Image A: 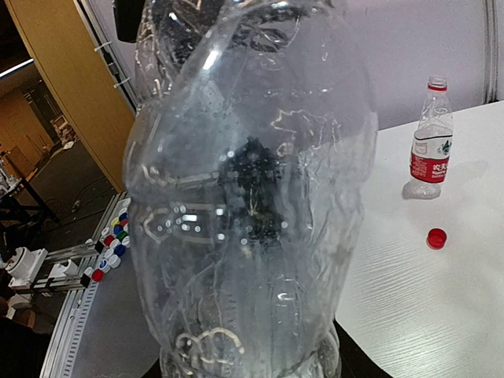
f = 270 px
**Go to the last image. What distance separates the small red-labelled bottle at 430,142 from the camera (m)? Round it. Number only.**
0.36

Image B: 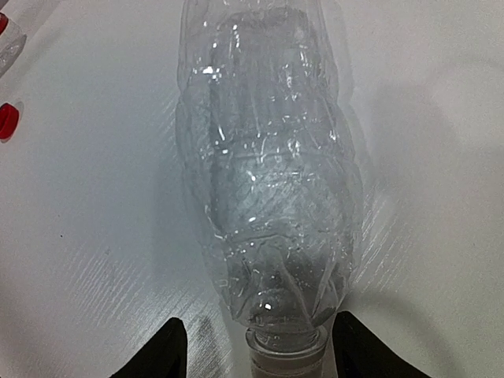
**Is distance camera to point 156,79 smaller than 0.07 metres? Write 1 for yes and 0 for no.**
0

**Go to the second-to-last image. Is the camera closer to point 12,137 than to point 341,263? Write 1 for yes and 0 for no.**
0

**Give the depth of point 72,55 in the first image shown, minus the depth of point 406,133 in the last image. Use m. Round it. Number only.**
0.98

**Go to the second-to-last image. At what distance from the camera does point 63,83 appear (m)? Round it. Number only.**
1.19

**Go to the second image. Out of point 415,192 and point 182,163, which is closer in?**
point 415,192

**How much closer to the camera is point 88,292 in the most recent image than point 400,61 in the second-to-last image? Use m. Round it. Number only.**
0.41

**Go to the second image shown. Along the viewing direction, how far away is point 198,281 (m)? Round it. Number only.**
0.12

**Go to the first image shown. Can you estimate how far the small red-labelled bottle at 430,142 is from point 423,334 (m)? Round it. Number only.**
0.29

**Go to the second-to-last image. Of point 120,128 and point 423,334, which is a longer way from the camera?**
point 120,128

